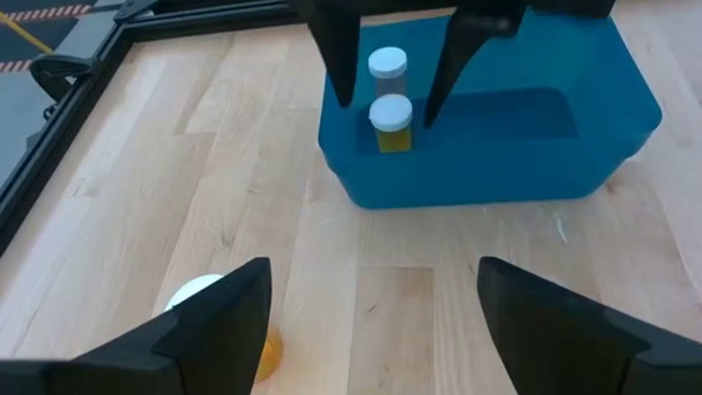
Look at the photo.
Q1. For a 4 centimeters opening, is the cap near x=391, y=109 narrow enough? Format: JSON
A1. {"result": true}

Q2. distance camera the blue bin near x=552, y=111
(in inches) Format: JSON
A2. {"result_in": 11.9}

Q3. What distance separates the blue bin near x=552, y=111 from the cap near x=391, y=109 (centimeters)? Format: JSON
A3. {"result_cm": 13.9}

